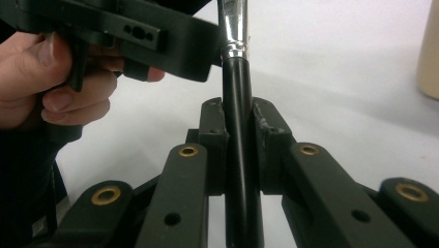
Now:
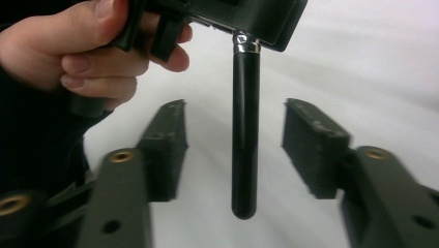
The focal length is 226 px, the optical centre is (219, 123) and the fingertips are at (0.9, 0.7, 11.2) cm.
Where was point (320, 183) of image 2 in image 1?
[266, 179]
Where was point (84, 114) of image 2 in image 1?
[60, 141]
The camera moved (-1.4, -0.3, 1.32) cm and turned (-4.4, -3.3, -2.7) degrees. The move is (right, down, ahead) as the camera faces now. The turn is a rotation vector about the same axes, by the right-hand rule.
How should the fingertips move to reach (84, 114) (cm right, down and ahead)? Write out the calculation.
In image 1: (60, 141)
Lens distortion: small
Without the rotation = (60, 141) rotated by (4.4, 3.3, 2.7) degrees = (79, 116)
Parallax in x = 79 - 84 = -5 px, too small to triangulate
Estimated depth ~ 15.8 cm
Right of the camera = (x - centre x) * depth / focal length = (84 - 219) * 15.8 / 226 = -9.4 cm
Down from the camera = (y - centre y) * depth / focal length = (114 - 123) * 15.8 / 226 = -0.6 cm
Offset = (right, down, depth) - fingertips = (-9.4, -0.6, 15.8) - (0.9, 0.7, 11.2) = (-10.3, -1.3, 4.6) cm
Would closing now pinch that exact spot? no
